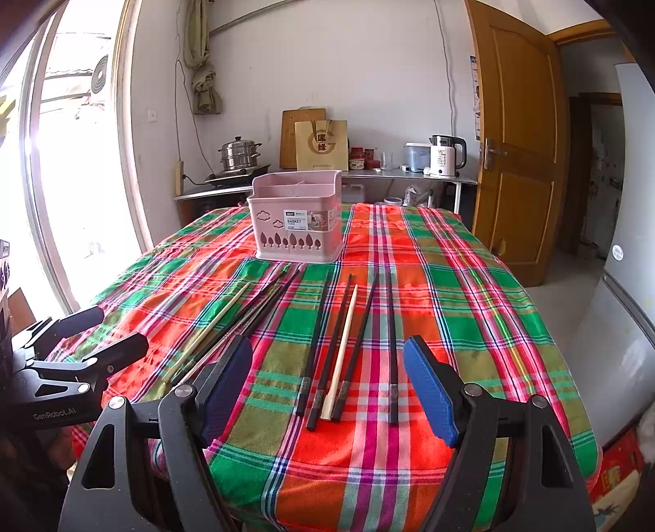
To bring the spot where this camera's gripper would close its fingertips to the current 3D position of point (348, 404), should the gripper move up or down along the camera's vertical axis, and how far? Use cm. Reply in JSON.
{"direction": "down", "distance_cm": 7.1}

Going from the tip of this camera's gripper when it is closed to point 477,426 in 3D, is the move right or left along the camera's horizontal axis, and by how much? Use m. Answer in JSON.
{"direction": "right", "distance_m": 0.043}

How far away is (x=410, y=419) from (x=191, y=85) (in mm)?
2097

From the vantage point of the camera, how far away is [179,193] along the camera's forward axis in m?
1.399

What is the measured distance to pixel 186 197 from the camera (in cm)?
138.2

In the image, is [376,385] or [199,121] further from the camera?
[199,121]

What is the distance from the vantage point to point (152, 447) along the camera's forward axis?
131 mm

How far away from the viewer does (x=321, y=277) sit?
369 mm

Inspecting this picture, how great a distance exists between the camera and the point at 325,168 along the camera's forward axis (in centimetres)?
142.0

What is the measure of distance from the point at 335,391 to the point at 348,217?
1.606 feet

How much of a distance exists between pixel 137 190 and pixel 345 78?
4.961 ft

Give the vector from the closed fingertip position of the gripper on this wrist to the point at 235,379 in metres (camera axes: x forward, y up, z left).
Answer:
(-0.040, -0.005, 0.037)

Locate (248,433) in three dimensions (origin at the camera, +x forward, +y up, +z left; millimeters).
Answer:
(162, -125, 60)

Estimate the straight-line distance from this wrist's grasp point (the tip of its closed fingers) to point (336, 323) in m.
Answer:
0.150

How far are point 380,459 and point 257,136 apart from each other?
193.8 cm

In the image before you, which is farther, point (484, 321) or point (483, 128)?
point (483, 128)

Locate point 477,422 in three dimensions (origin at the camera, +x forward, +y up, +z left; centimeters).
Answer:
(5.5, -4.4, -4.5)

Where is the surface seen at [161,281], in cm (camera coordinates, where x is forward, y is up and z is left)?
(38.4, -1.2, 29.6)

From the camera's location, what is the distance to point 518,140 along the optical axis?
3.205ft

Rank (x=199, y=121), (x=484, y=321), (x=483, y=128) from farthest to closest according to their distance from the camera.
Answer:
1. (x=199, y=121)
2. (x=483, y=128)
3. (x=484, y=321)

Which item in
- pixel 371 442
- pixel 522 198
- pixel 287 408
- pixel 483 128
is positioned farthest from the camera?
pixel 522 198

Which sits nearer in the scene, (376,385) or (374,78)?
(376,385)

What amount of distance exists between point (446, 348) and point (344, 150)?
4.572ft

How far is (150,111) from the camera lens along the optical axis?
99.5 centimetres

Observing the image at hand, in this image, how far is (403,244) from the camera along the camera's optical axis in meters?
0.454

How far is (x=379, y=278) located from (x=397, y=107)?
1586mm

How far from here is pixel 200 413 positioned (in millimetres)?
62
